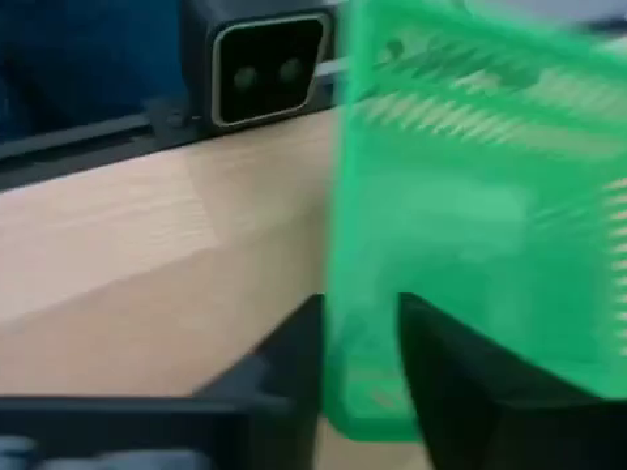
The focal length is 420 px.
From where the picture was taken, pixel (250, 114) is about seventeen centimetres away.
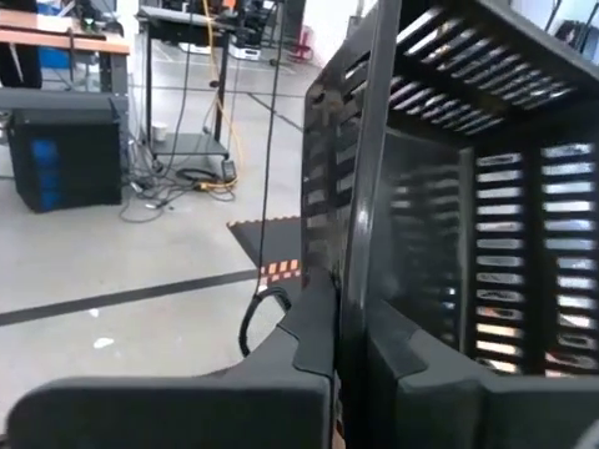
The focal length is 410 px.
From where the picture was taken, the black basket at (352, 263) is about nine centimetres away.
